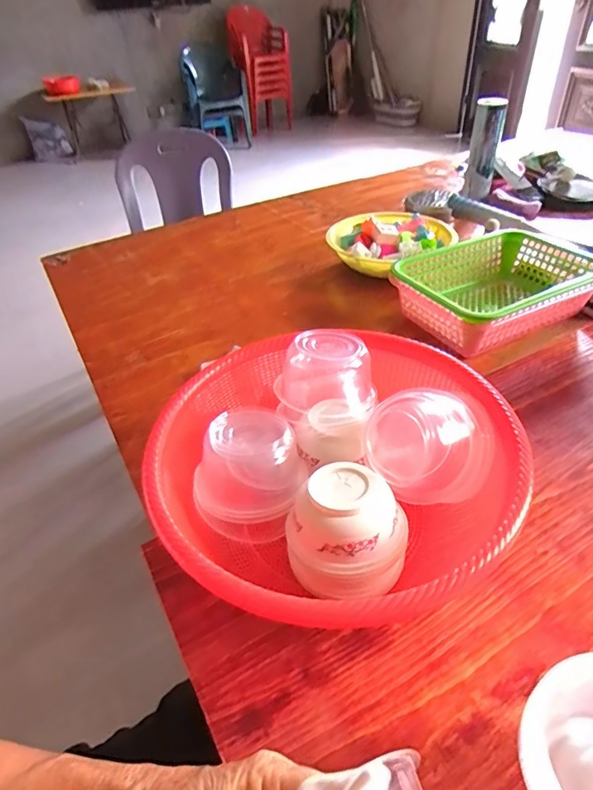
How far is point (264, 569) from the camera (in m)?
0.41
